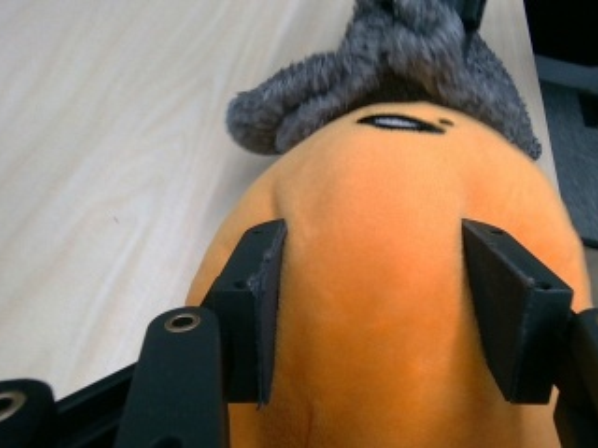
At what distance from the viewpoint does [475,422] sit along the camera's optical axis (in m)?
0.075

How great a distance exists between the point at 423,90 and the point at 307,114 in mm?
46

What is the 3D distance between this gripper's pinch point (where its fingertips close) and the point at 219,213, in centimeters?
13.0

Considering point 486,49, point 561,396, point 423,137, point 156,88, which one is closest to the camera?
point 561,396

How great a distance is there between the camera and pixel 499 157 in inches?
4.69

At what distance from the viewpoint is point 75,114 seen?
0.903ft

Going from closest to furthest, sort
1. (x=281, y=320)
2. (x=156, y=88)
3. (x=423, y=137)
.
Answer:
(x=281, y=320) < (x=423, y=137) < (x=156, y=88)

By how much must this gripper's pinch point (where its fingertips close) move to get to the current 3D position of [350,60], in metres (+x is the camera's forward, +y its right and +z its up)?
(0.040, -0.001, 0.069)

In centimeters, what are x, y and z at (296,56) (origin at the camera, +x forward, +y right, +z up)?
(30.9, -0.1, 12.7)

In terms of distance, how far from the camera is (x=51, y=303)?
7.80 inches

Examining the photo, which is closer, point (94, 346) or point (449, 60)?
point (449, 60)

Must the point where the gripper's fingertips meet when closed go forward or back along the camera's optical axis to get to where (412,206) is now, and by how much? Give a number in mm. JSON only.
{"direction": "back", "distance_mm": 20}

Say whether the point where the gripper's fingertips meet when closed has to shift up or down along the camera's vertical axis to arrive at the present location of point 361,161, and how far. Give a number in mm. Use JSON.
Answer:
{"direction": "up", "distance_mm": 23}

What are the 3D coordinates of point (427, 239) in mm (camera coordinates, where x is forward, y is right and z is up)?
(88, 29, -4)

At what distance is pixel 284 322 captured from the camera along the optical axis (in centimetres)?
8.9

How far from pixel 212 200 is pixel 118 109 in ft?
0.345

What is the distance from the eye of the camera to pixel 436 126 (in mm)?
120

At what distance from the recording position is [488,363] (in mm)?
79

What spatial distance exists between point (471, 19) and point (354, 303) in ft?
0.442

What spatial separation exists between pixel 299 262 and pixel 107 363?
0.432ft

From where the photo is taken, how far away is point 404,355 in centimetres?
8.0

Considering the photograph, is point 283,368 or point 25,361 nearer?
point 283,368

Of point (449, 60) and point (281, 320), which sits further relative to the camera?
point (449, 60)

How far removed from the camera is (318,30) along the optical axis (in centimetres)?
32.9

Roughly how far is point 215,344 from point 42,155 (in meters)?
0.243

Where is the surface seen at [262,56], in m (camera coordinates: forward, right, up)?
(0.310, -0.027, 0.126)

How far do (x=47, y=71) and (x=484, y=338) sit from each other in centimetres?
33.7
